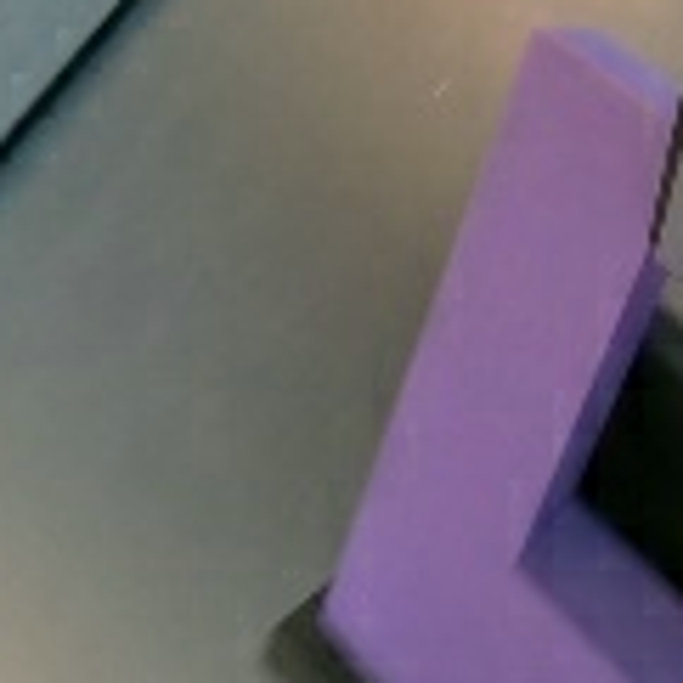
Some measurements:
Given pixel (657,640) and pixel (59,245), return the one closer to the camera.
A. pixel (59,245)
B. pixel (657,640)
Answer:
B.
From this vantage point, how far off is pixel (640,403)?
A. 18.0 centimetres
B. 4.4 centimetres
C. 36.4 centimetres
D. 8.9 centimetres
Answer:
A.
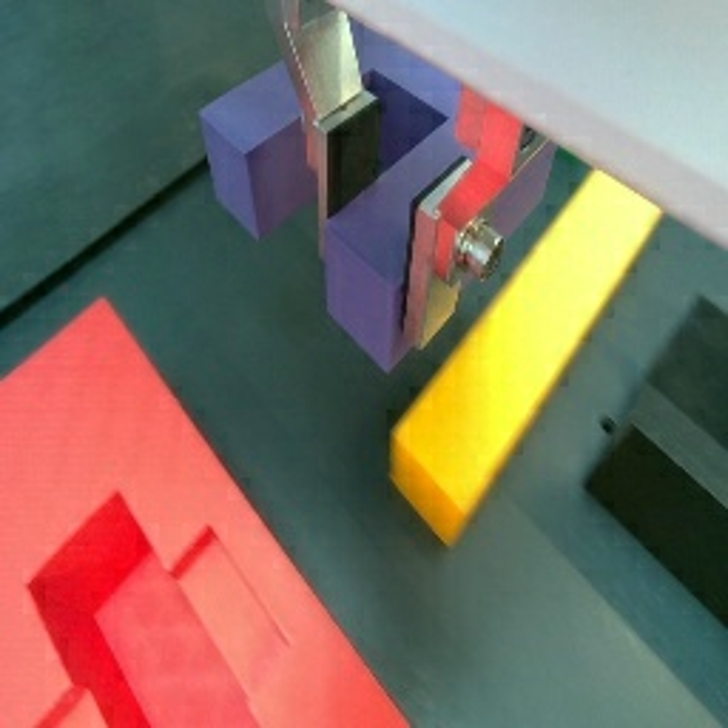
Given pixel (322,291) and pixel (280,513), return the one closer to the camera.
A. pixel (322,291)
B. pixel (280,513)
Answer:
B.
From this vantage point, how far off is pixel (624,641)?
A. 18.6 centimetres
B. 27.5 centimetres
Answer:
A.
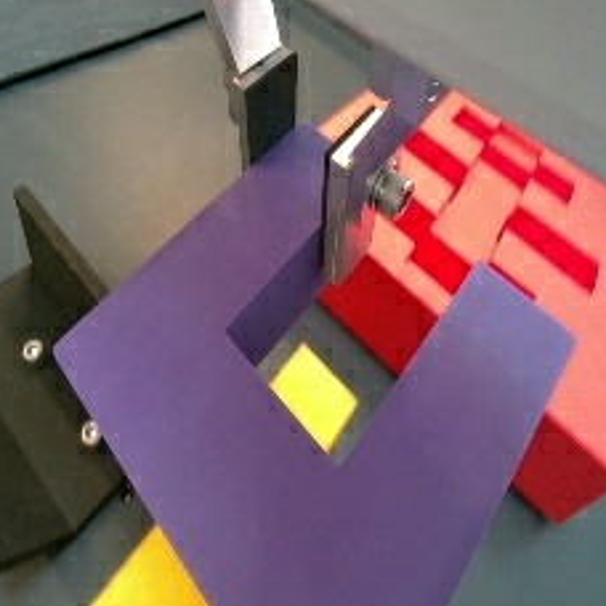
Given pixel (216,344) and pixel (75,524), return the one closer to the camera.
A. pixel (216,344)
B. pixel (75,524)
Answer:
A.
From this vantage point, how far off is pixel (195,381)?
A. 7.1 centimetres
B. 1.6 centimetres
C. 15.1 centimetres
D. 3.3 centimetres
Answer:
C.
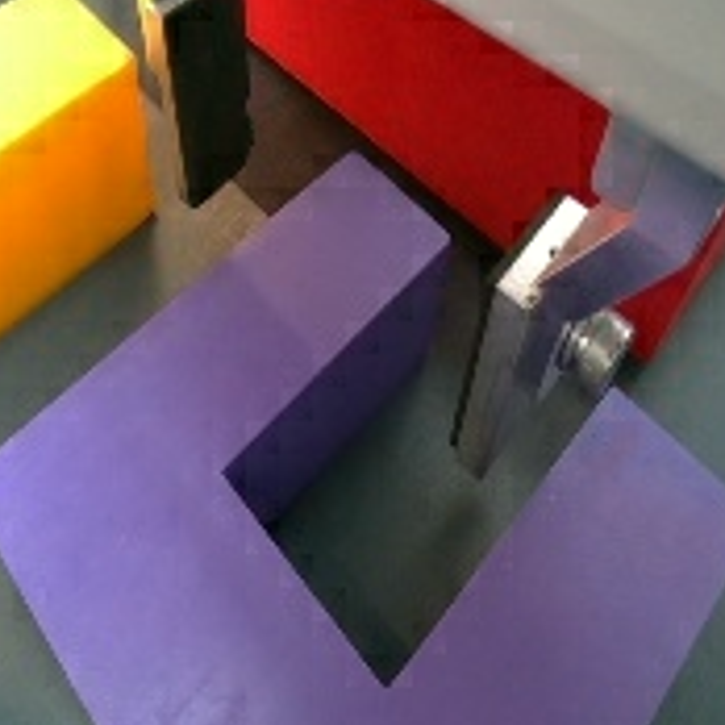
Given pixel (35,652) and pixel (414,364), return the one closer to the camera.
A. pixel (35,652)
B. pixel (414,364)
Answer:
A.
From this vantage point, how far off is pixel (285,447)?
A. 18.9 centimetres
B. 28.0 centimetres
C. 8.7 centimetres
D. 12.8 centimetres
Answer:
D.
